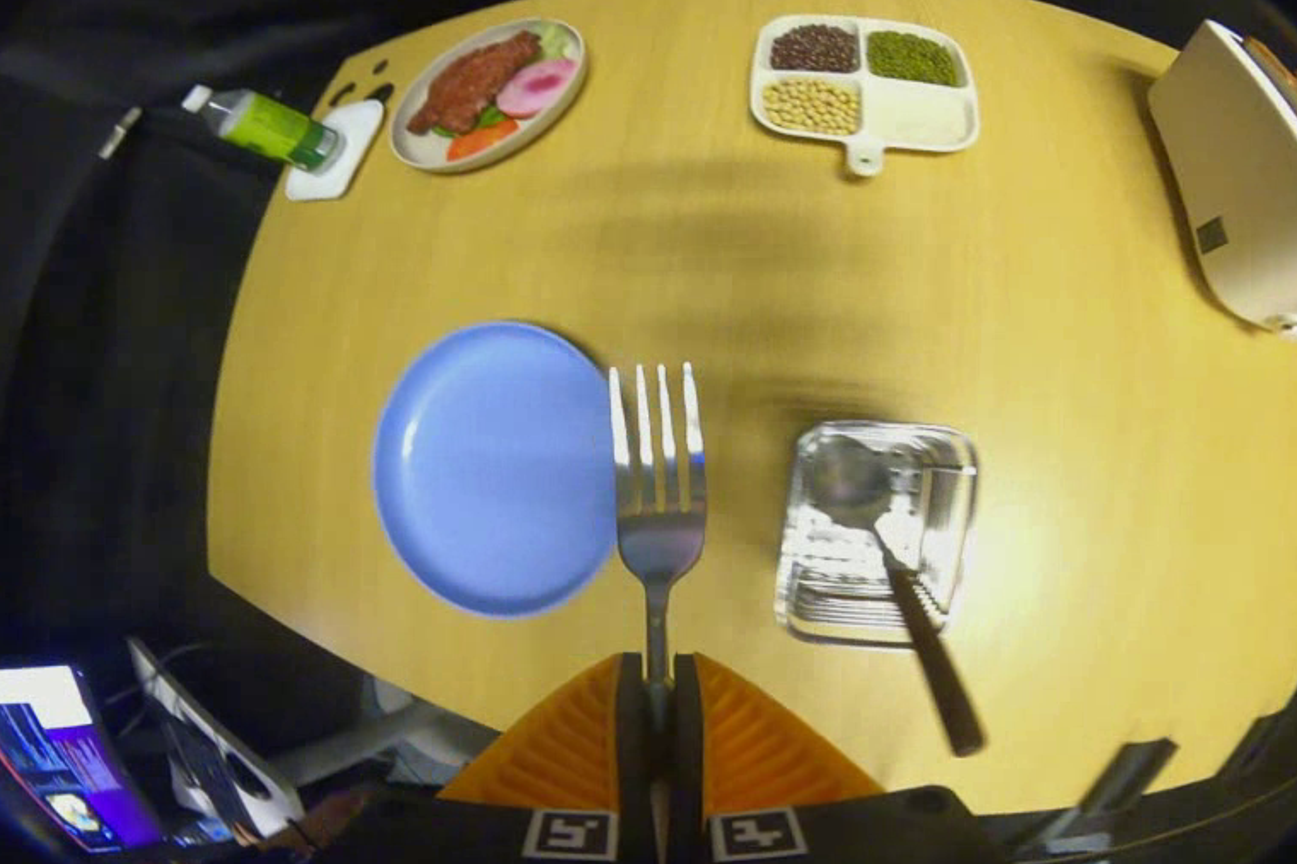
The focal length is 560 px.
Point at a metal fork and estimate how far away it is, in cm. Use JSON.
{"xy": [645, 526], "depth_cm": 15.9}
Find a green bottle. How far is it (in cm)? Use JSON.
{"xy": [313, 137], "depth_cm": 41.3}
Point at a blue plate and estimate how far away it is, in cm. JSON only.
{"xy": [494, 427], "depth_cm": 37.3}
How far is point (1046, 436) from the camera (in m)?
0.268
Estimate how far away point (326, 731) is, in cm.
112.8
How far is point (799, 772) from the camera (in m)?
0.079
